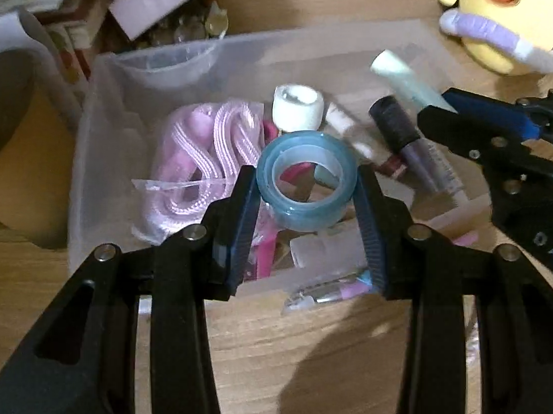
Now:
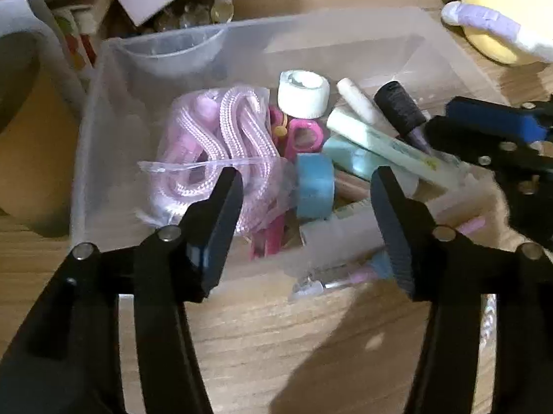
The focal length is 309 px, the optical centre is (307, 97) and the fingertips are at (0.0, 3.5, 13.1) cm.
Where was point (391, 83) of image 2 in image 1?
[386, 98]
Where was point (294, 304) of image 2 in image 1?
[286, 317]
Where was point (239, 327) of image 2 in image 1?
[233, 339]
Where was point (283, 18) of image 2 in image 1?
[278, 31]
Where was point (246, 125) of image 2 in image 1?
[240, 142]
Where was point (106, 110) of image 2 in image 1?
[101, 123]
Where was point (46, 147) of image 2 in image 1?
[42, 162]
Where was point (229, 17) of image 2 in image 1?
[224, 30]
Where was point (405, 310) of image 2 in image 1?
[393, 324]
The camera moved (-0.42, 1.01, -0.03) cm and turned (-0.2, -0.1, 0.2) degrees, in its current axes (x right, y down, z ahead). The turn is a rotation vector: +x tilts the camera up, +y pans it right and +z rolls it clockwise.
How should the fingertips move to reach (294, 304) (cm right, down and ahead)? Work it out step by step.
Match in image 1: (286, 317)
Lens distortion: too large to triangulate
Estimated depth ≈ 15.2 cm
Right of the camera ≈ -0.8 cm
Down from the camera ≈ 12.2 cm
Offset = (right, down, depth) - fingertips = (-0.8, 12.2, 15.2) - (0.0, 3.5, 13.1) = (-0.8, 8.7, 2.1) cm
Would the fingertips close on that exact spot? no
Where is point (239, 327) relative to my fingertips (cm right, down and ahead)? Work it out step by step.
Match in image 1: (233, 339)
Lens distortion: too large to triangulate
Estimated depth ≈ 13.7 cm
Right of the camera ≈ -3.9 cm
Down from the camera ≈ 13.2 cm
Offset = (right, down, depth) - fingertips = (-3.9, 13.2, 13.7) - (0.0, 3.5, 13.1) = (-3.9, 9.7, 0.6) cm
Would the fingertips close on that exact spot? no
